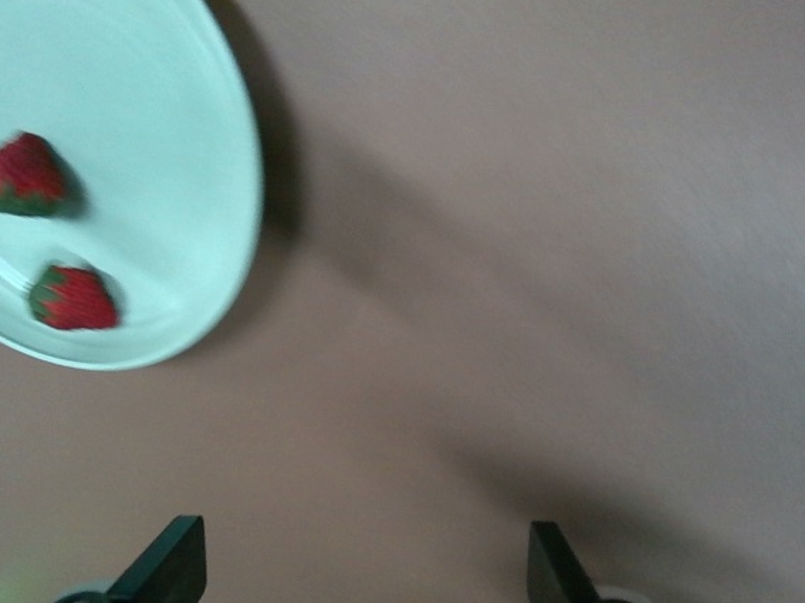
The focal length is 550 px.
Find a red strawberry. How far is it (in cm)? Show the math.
Location: (67, 298)
Opposite edges: (73, 268), (73, 328)
Size in the image = 328 − 268 = 60 px
Real size ≈ 2.8 cm
Distance = focal length × real size ÷ size in the image = 550 × 2.8 ÷ 60 = 25.7 cm
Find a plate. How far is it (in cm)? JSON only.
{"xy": [131, 83], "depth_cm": 22.7}
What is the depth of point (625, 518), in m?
0.283
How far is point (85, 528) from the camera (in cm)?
35.6
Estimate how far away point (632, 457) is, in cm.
26.7
